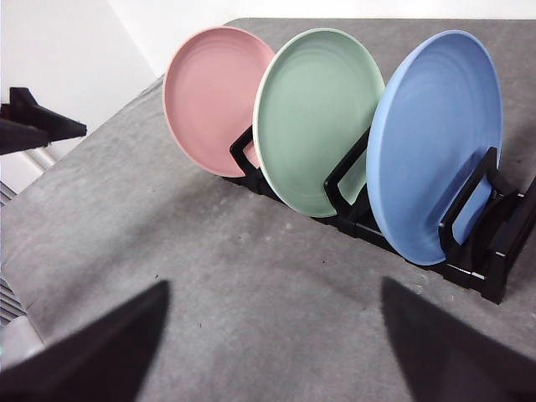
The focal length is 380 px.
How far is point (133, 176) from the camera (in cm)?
68.5
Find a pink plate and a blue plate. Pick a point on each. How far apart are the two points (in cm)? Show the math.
Pink plate: pixel (214, 71), depth ≈ 52.1 cm
Blue plate: pixel (438, 116), depth ≈ 34.6 cm
Gap across the image ≈ 25.3 cm
Depth gap = 52.1 − 34.6 = 17.5 cm
Straight-line distance = √(gap across the image² + depth gap²) = √(25.3² + 17.5²) = 30.8 cm
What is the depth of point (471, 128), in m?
0.375
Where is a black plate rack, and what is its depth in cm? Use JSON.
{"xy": [477, 264], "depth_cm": 34.6}
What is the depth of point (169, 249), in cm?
52.8
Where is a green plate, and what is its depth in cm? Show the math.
Location: (321, 88)
Edges: (279, 196), (343, 32)
Size in the image = √((343 − 279)² + (196 − 32)²) = 176 px
Real size ≈ 18.6 cm
Distance from the camera = focal length × real size / size in the image = 380 × 18.6 / 176 = 40.2 cm
